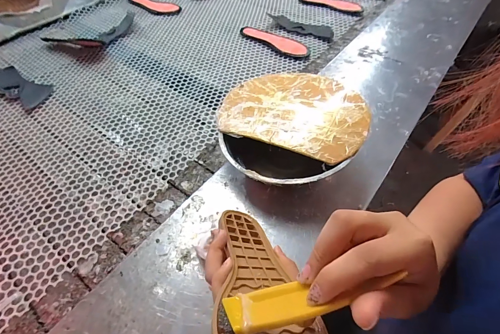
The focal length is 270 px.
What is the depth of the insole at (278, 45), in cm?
75.7
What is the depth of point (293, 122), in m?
0.421
